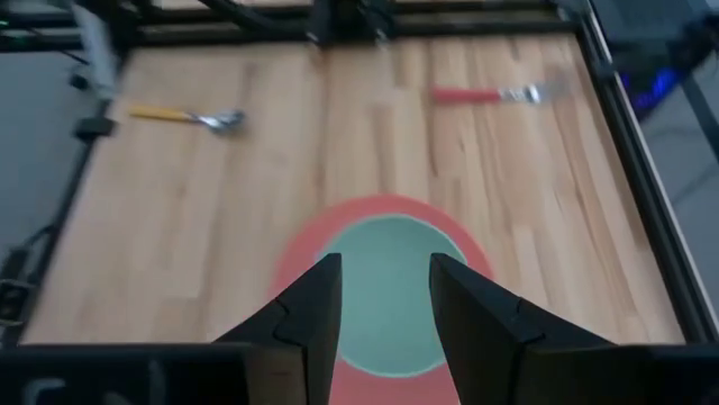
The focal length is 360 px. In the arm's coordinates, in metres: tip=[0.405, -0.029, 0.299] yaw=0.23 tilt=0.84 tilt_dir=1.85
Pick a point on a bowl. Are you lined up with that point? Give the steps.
Bowl: pixel (392, 286)
Spot straight below the gripper: (382, 353)
Offset right in the image ≈ 0.013 m
Offset up in the image ≈ 0.069 m
Image right, in the arm's axes = (cos(yaw), sin(yaw)) = (cos(0.23), sin(0.23)) = (0.974, 0.228)
Image up, in the arm's axes = (-sin(yaw), cos(yaw)) = (-0.228, 0.974)
Move = offset right × image right + offset up × image up = 0.013 × (0.974, 0.228) + 0.069 × (-0.228, 0.974) = (-0.003, 0.070) m
Goal = tip + move = (0.405, -0.029) + (-0.003, 0.070) = (0.402, 0.041) m
Length of the move = √((-0.003)² + 0.070²) = 0.070 m
Lined up (within 0.02 m)? 0.070 ≥ 0.02, so no
